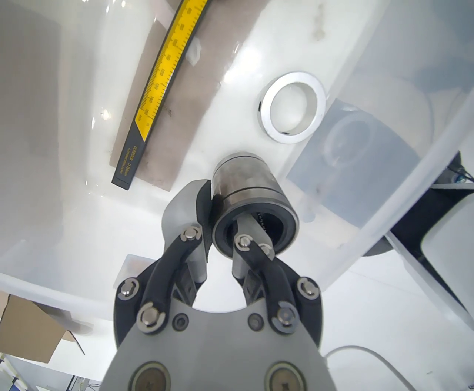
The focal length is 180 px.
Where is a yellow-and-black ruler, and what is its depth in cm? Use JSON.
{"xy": [162, 77], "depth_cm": 12.2}
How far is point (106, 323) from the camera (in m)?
0.295
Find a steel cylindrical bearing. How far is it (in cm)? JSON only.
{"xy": [255, 197], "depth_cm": 10.9}
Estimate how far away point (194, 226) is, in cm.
9.9
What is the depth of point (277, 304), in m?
0.063
